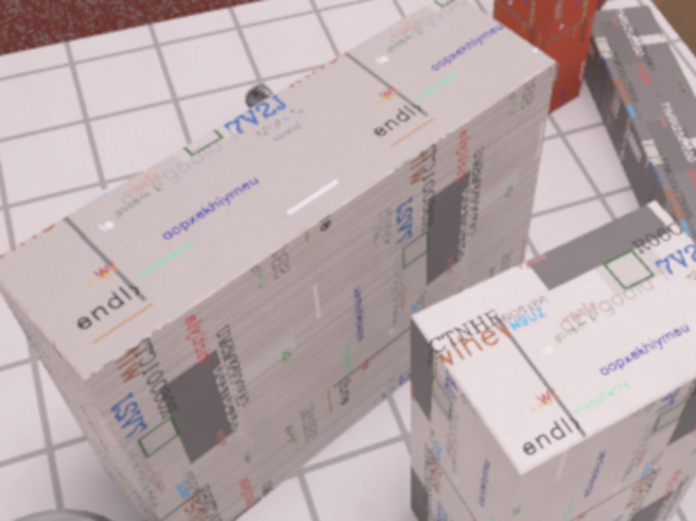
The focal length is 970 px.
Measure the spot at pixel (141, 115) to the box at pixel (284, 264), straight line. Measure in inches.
about 11.6 inches
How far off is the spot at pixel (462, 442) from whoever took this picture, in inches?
about 12.8 inches
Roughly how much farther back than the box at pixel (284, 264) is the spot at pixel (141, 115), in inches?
about 10.4 inches
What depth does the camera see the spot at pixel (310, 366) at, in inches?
about 16.0 inches
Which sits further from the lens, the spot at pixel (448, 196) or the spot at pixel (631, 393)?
the spot at pixel (448, 196)
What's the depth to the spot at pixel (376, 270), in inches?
about 15.5 inches
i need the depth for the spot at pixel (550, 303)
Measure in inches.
about 12.5 inches
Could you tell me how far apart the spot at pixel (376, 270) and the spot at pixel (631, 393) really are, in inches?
about 5.1 inches
